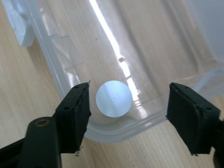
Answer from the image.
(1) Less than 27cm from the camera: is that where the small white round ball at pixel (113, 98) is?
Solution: yes
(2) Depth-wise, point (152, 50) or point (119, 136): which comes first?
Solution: point (119, 136)
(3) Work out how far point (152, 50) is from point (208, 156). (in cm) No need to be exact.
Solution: roughly 18cm
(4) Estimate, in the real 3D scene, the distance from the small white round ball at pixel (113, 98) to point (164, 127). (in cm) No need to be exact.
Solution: roughly 10cm
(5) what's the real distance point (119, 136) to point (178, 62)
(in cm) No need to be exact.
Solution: roughly 16cm
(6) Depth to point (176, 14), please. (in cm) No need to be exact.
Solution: roughly 24cm
